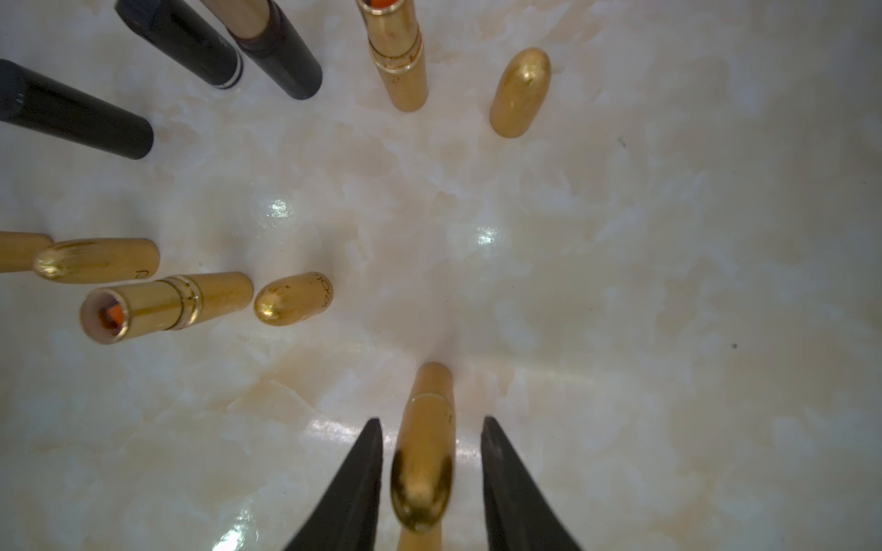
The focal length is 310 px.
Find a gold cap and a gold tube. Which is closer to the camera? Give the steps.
Gold cap: at (525, 81), depth: about 10.6 cm
Gold tube: at (421, 483), depth: about 7.4 cm
Comparison: 7.4 < 10.6
Closer: gold tube
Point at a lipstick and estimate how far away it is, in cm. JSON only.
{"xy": [255, 21], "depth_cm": 10.4}
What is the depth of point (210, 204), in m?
0.151
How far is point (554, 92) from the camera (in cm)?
13.9
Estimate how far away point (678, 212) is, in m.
0.137
